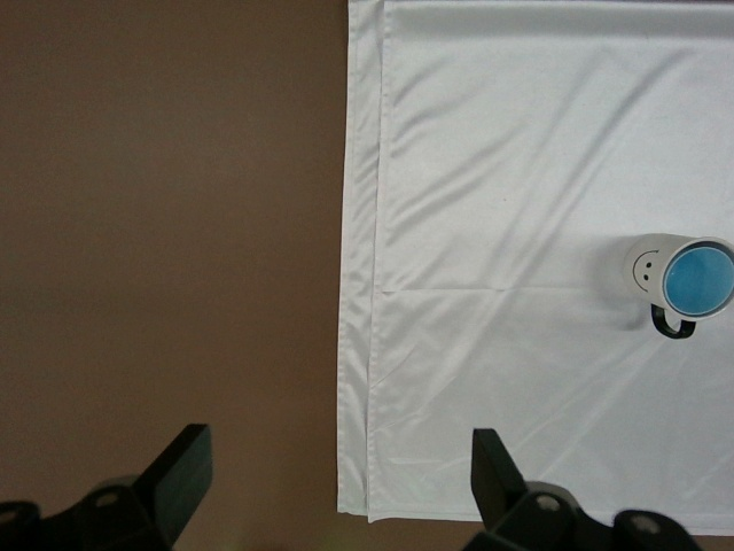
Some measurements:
**Give me the range from the camera to point (670,440).**
62.1 centimetres

**Give me the range from the camera to point (306,454).**
63.3 centimetres

**Give me the range from the camera to point (436,165).**
54.9 centimetres

**Give me the range from the camera to point (615,261).**
57.0 centimetres

**Give me the range from the camera to point (500,123).**
53.8 centimetres

**Give me the range from the camera to point (247,100).**
53.7 centimetres

**How far would I have to move to get from point (700,488) to point (306,454) in a straight line?**
56.9 centimetres

**Estimate the distance from the camera to point (700,488).**
63.6 centimetres

